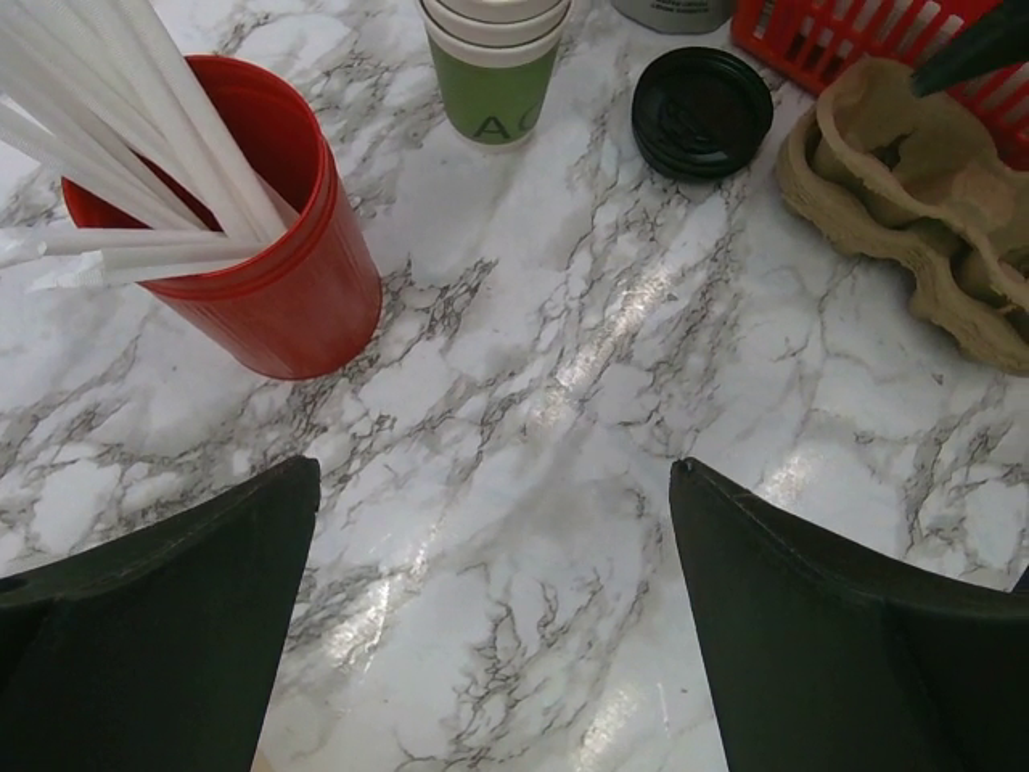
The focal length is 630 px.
A grasp on the lid at pixel (701, 103) requires a jaw opening of about 9.2 cm.
The lid at pixel (701, 103) sits 42.9 cm from the camera.
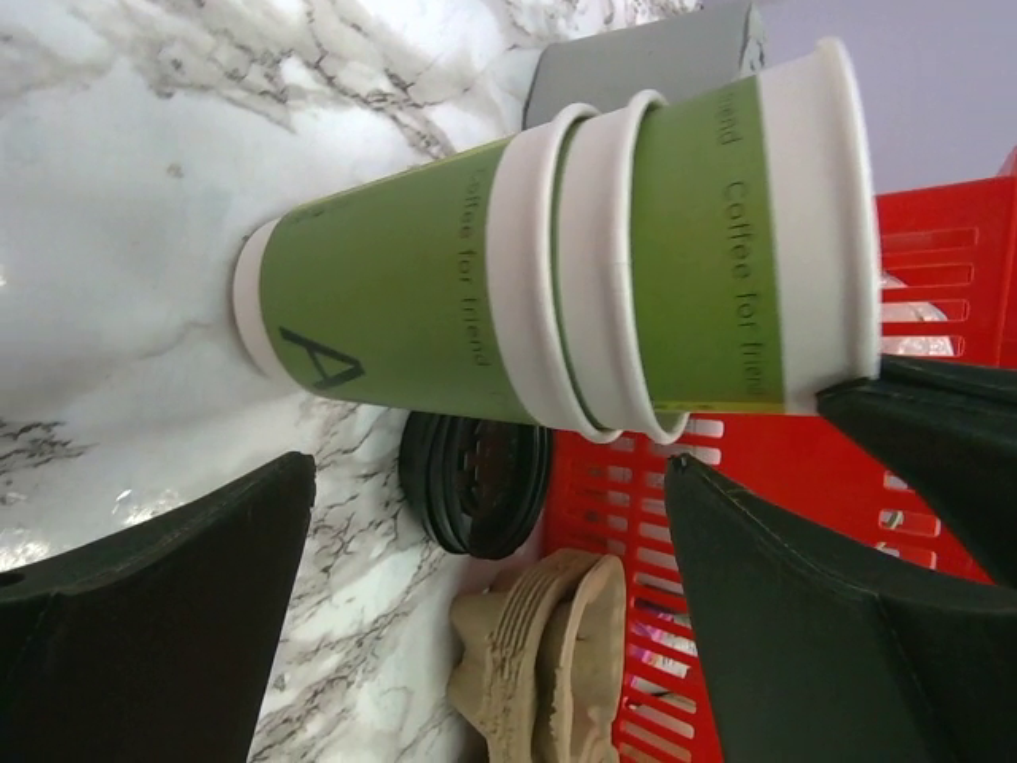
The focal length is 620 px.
A grasp on the cup at pixel (757, 242) requires a jaw opening of about 4.3 cm.
The cup at pixel (757, 242) sits 11.7 cm from the camera.
